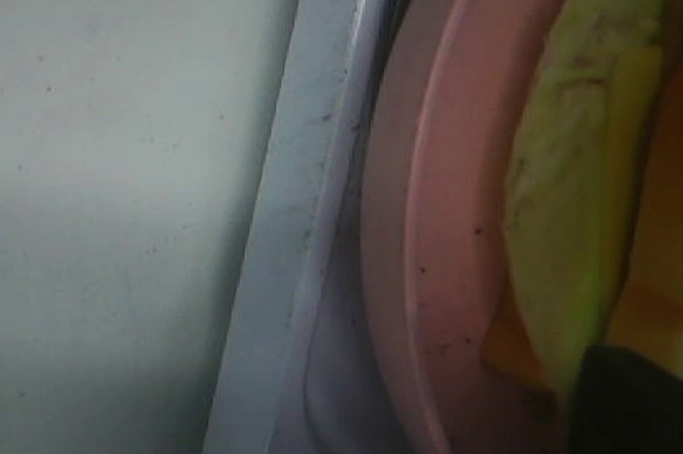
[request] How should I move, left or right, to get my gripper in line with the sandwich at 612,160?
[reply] For the sandwich at 612,160, it's right.
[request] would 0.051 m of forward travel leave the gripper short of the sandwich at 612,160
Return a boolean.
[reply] true
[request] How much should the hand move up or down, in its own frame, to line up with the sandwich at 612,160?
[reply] 0.005 m up in the tool frame.
